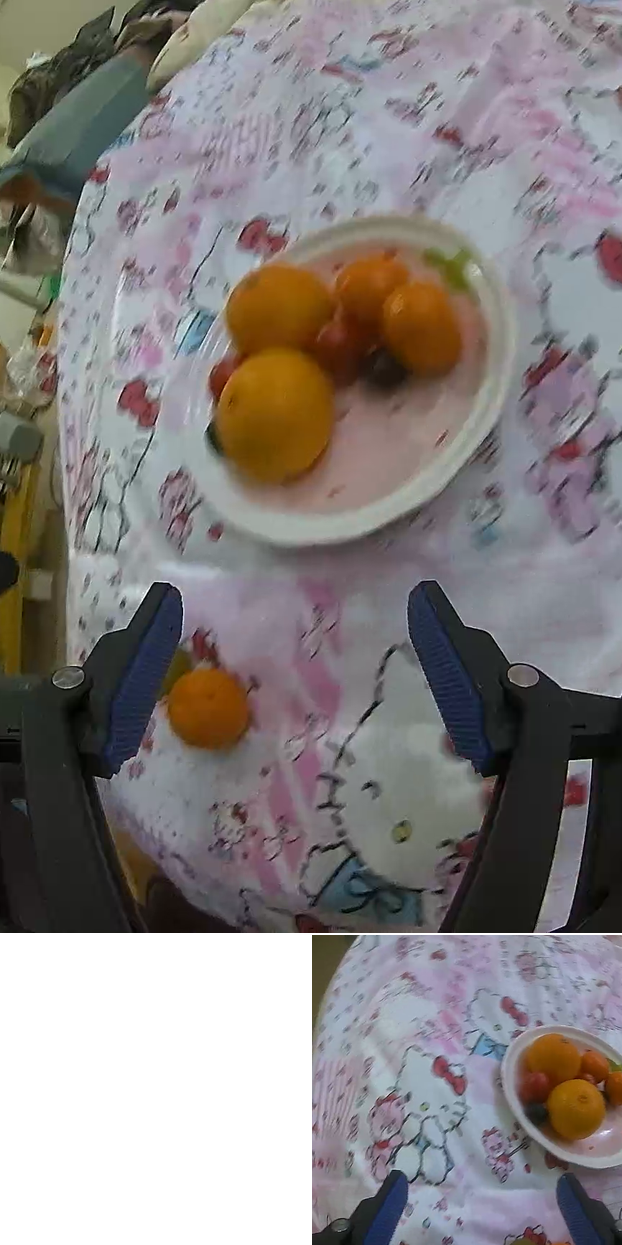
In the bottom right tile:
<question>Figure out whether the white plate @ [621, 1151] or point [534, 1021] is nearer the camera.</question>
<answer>the white plate @ [621, 1151]</answer>
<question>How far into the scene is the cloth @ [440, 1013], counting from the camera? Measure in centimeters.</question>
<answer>around 30.6cm</answer>
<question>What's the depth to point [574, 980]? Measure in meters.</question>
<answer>around 0.423m</answer>
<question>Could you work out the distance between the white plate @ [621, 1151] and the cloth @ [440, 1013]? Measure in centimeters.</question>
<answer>around 27.2cm</answer>
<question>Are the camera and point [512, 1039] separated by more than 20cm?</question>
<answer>yes</answer>
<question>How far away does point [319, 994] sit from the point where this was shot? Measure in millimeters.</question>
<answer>around 663mm</answer>
